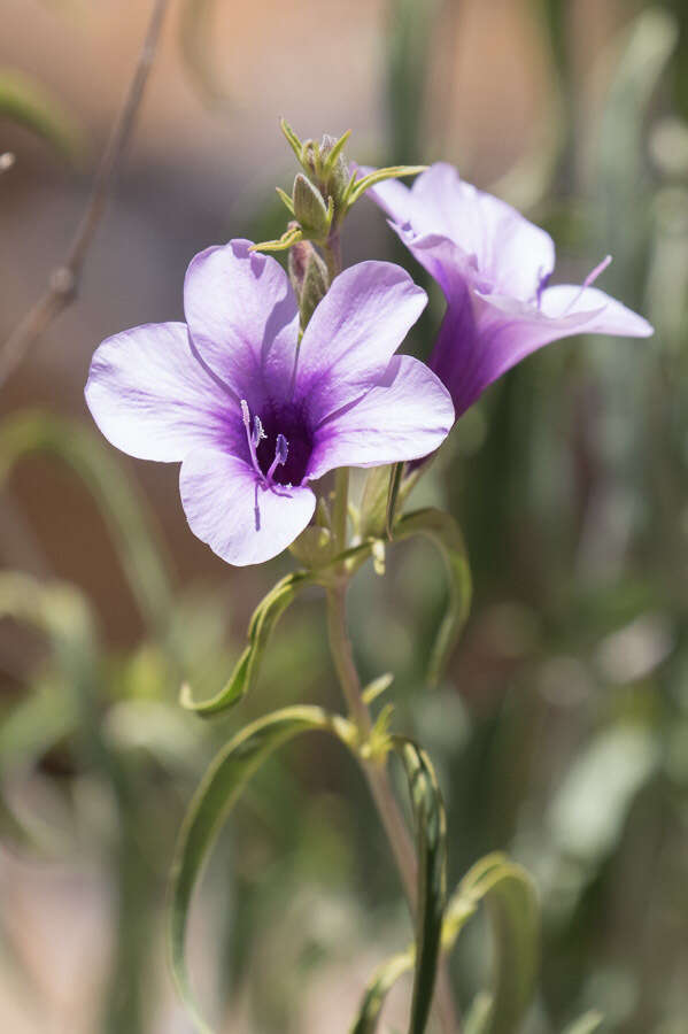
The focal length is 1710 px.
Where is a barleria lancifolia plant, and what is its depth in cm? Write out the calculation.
Position in the image: (286, 487)
Opposite edges: (327, 143), (369, 1032)
Apparent size = √((369 − 327)² + (1032 − 143)²) = 890 px
Real size ≈ 8.1 cm
Distance from the camera = focal length × real size / apparent size = 1710 × 8.1 / 890 = 15.6 cm
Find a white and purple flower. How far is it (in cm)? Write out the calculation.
Position in the image: (269, 392)
Opposite edges: (103, 430), (417, 361)
Apparent size = √((417 − 103)² + (430 − 361)²) = 321 px
Real size ≈ 2.8 cm
Distance from the camera = focal length × real size / apparent size = 1710 × 2.8 / 321 = 14.9 cm
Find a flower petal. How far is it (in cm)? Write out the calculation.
Position in the image: (472, 229)
Opposite edges: (383, 183), (550, 272)
Apparent size = √((550 − 383)² + (272 − 183)²) = 189 px
Real size ≈ 1.9 cm
Distance from the camera = focal length × real size / apparent size = 1710 × 1.9 / 189 = 17.2 cm
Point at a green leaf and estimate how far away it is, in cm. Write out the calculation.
Position in the image: (454, 572)
Opposite edges: (435, 510), (440, 676)
Apparent size = √((440 − 435)² + (676 − 510)²) = 166 px
Real size ≈ 1.7 cm
Distance from the camera = focal length × real size / apparent size = 1710 × 1.7 / 166 = 17.5 cm
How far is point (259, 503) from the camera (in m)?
0.144
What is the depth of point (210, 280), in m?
0.153
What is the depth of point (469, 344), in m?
0.163
